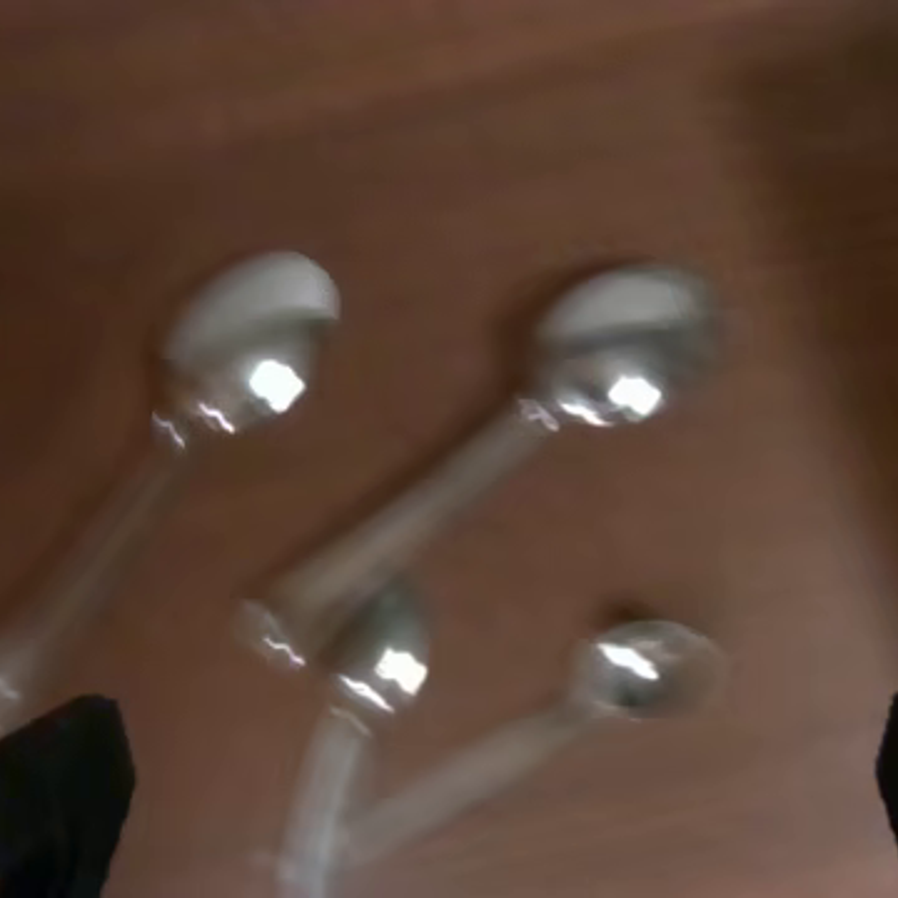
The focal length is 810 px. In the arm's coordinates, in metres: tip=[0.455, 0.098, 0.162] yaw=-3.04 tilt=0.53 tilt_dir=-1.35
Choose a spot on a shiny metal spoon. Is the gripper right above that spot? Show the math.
Shiny metal spoon: pixel (240, 352)
Going straight down, the gripper lands at: (542, 591)
Offset right in the image ≈ -0.100 m
Offset up in the image ≈ 0.077 m
Image right, in the arm's axes = (cos(yaw), sin(yaw)) = (cos(-3.04), sin(-3.04)) = (-0.995, -0.101)
Image up, in the arm's axes = (-sin(yaw), cos(yaw)) = (0.101, -0.995)
Move = offset right × image right + offset up × image up = -0.100 × (-0.995, -0.101) + 0.077 × (0.101, -0.995) = (0.107, -0.067) m
New position = tip + move = (0.455, 0.098) + (0.107, -0.067) = (0.562, 0.031) m
Distance to move = √(0.107² + (-0.067)²) = 0.126 m
Lined up (within 0.02 m)? 0.126 ≥ 0.02, so no
